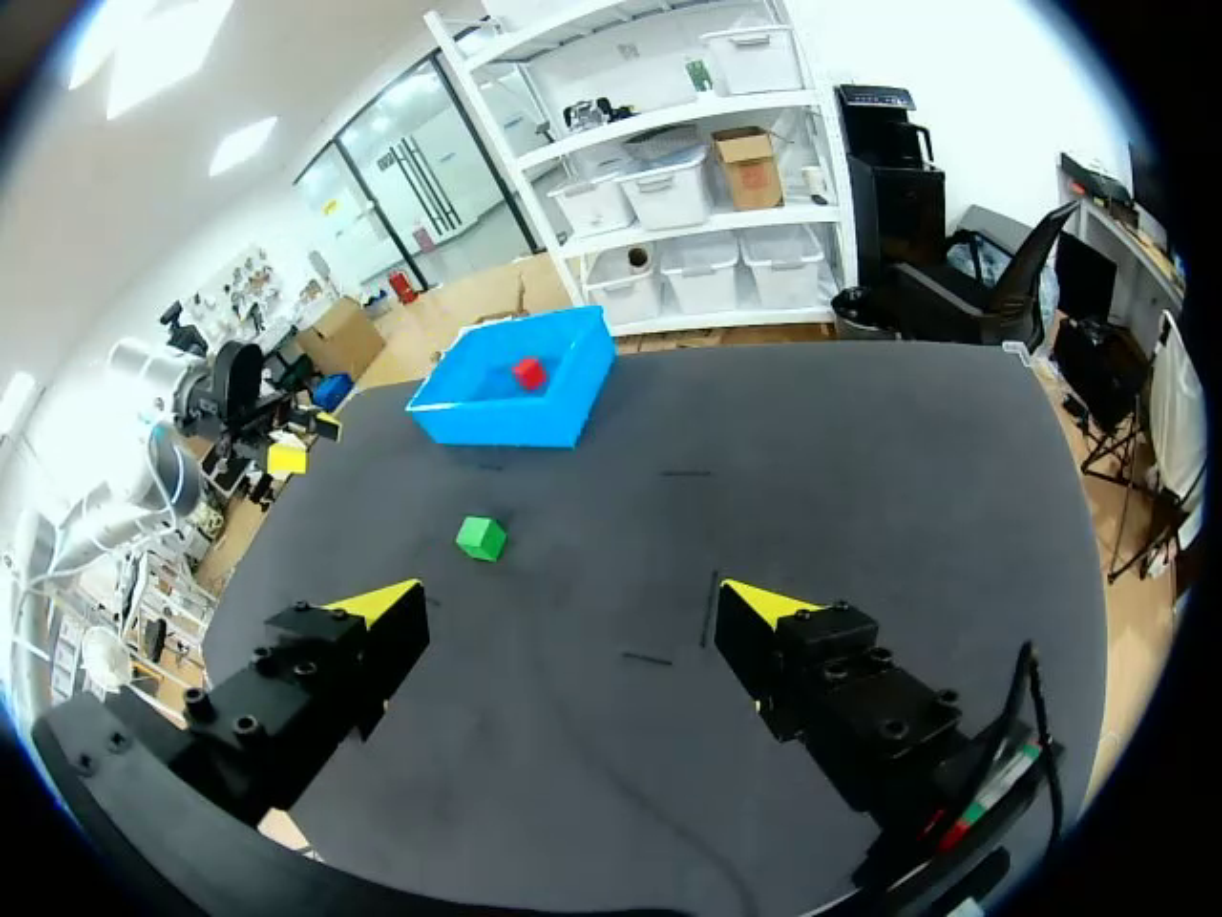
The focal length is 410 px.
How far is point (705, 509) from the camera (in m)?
0.313
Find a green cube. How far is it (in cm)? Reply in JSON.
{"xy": [482, 535], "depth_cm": 34.4}
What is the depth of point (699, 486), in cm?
33.0
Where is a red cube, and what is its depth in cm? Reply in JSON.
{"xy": [527, 371], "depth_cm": 49.4}
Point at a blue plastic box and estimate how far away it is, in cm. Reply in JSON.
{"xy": [541, 415], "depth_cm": 38.9}
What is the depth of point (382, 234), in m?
3.494
